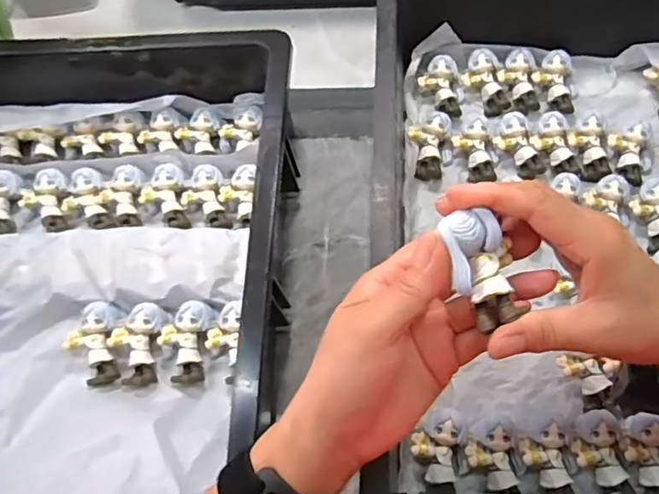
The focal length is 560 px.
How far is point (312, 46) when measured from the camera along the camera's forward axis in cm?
58.9

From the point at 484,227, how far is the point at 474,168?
22.8 centimetres

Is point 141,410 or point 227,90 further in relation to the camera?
point 227,90

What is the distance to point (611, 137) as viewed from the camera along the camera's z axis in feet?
1.52

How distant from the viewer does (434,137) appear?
1.587 ft

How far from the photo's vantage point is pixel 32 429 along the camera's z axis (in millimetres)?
436

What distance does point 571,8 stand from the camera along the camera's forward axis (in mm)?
523

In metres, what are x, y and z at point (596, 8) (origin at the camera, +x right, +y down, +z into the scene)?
(0.259, -0.229, 0.512)

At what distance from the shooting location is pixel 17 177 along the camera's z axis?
532 mm

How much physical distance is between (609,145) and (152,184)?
395 mm

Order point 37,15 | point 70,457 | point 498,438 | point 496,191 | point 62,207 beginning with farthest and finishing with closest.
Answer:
point 37,15 → point 62,207 → point 70,457 → point 498,438 → point 496,191

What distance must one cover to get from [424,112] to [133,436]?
35.3cm

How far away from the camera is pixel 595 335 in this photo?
0.816ft

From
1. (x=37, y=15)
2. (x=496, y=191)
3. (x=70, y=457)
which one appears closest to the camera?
(x=496, y=191)

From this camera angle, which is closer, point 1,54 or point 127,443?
point 127,443

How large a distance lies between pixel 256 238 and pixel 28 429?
219 mm

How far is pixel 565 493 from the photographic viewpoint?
1.125ft

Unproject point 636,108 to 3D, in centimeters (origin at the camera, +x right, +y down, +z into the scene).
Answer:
(29.0, -13.1, 48.9)

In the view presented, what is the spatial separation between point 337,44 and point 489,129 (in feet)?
0.64

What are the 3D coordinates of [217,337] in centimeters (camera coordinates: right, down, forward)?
(-7.9, 7.0, 44.1)

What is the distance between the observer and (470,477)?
14.59 inches

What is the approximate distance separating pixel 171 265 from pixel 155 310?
37 millimetres

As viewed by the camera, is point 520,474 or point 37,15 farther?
point 37,15
